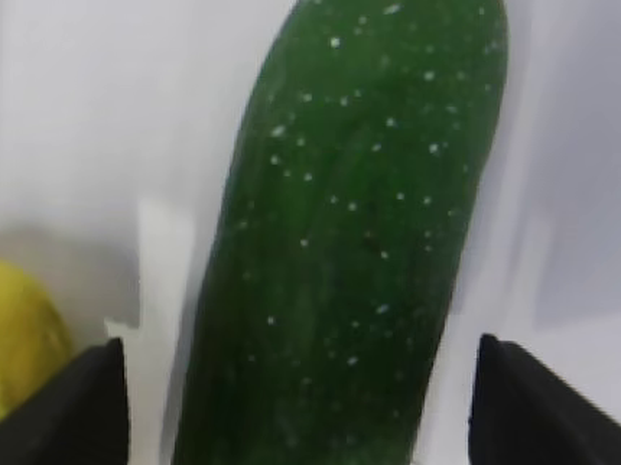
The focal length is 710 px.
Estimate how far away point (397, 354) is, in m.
0.110
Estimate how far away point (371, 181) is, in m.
0.108
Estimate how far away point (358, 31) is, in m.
0.110
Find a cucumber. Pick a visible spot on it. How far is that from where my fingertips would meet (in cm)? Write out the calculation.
Where the fingertips would meet: at (296, 390), depth ~ 12.1 cm
Cucumber: at (366, 139), depth ~ 10.8 cm
Ahead = object depth - fingertip depth = 10.8 - 12.1 = -1.3 cm
Right of the fingertips ~ 1.1 cm
Down from the fingertips ~ -4.1 cm
Total distance = sqrt(ahead**2 + right**2 + down**2) = sqrt((-1.3)**2 + 1.1**2 + (-4.1)**2) = 4.4 cm
